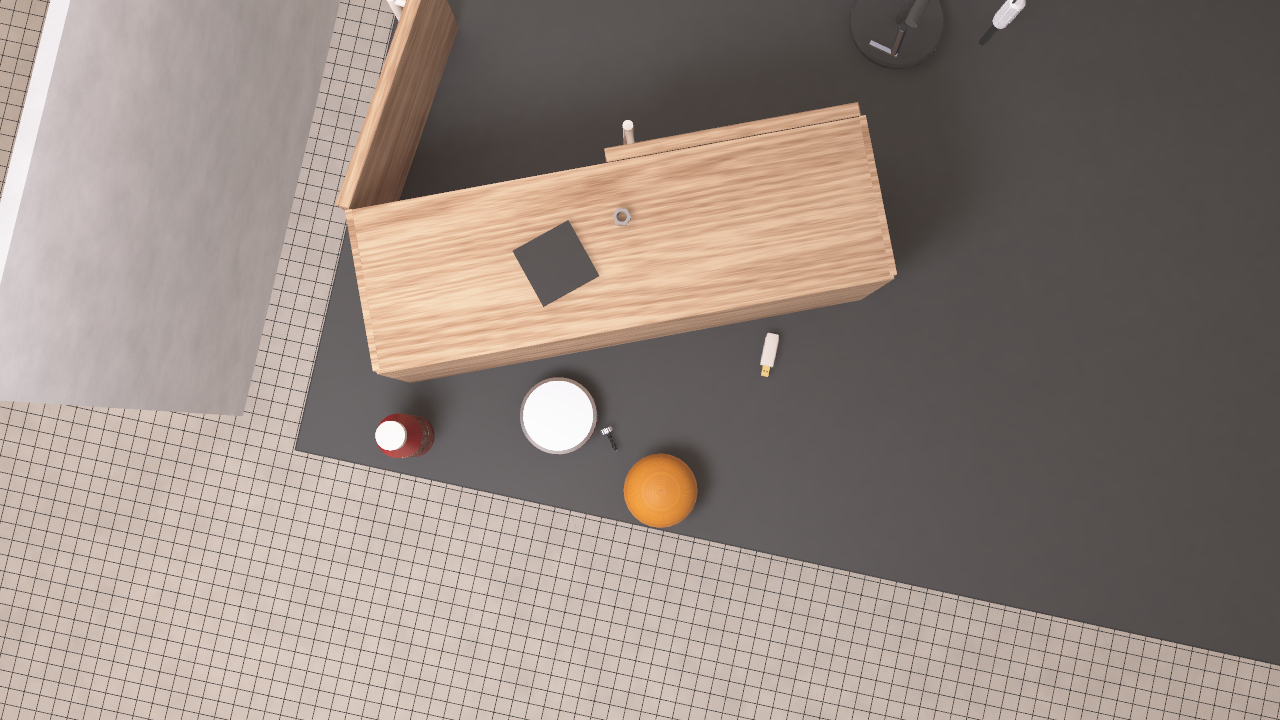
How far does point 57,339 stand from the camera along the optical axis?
157.3 cm

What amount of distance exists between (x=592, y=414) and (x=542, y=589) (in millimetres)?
904

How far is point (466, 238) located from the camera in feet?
4.453

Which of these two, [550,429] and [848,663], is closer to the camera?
[550,429]

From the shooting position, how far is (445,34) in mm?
1523

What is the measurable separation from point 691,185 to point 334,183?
118.9 cm

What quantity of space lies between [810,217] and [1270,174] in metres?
0.592

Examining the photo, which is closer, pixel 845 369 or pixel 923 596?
pixel 845 369

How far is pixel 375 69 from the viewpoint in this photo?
7.879 feet

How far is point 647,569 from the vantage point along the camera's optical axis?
235.1cm

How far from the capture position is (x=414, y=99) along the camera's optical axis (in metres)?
1.480

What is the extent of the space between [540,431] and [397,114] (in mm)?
372

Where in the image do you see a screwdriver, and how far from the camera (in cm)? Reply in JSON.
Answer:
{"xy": [1003, 18], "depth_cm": 140.9}

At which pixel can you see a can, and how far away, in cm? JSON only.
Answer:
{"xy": [558, 415], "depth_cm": 151.6}

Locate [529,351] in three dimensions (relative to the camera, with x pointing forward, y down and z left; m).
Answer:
(1.419, -0.009, 0.114)

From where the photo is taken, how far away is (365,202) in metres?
1.417

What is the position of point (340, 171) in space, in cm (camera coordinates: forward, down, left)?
(239.1, -32.7, 52.0)

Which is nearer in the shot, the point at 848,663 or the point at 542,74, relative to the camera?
the point at 542,74

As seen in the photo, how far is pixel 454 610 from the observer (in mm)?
2346
